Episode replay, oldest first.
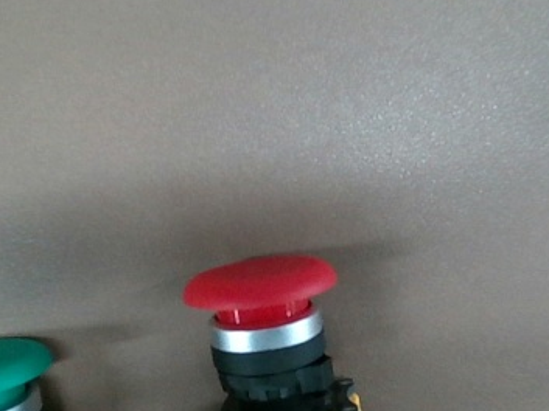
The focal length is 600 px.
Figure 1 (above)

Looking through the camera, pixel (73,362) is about 17.6 centimeters away.
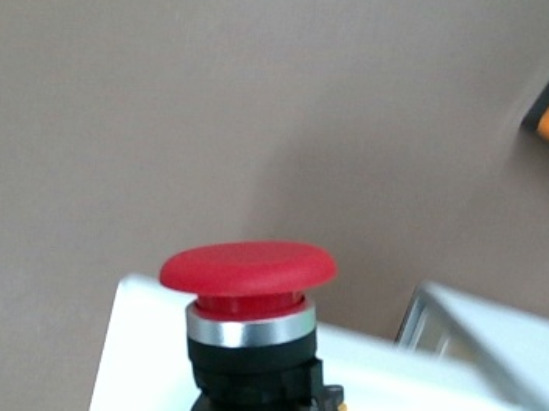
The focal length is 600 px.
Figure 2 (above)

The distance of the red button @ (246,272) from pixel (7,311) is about 39.9 centimeters.
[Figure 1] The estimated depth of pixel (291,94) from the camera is 16.9 centimeters.
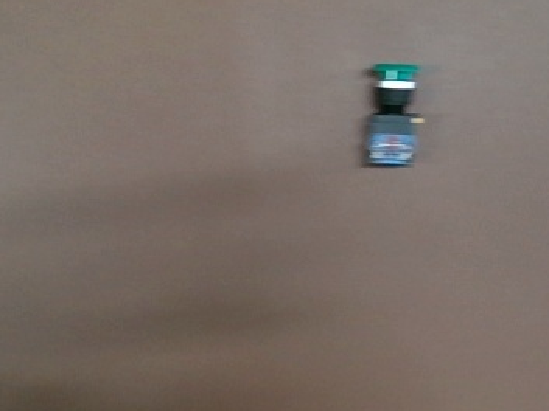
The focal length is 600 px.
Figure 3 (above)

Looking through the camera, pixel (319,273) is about 52.3 centimeters away.
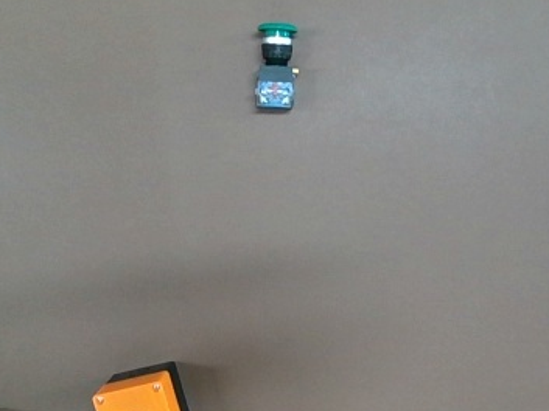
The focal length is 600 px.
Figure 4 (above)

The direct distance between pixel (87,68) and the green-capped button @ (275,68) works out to 19.0 centimeters.
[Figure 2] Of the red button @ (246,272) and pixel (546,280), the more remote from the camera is pixel (546,280).
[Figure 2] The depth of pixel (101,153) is 44.9 centimeters.
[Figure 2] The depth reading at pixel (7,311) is 46.6 centimeters.
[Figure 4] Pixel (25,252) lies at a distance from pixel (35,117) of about 14.0 centimeters.
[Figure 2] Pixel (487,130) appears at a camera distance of 44.4 centimeters.
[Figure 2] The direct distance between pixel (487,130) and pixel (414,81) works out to 6.6 centimeters.
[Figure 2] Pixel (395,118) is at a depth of 44.4 centimeters.
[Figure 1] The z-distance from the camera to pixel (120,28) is 17.2 centimeters.
